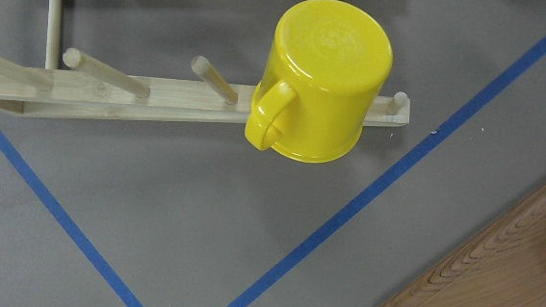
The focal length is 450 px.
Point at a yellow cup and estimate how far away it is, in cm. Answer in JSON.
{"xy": [329, 62], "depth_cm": 23.3}
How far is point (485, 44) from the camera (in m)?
0.334
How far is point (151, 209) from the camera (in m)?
0.352
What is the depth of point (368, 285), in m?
0.339
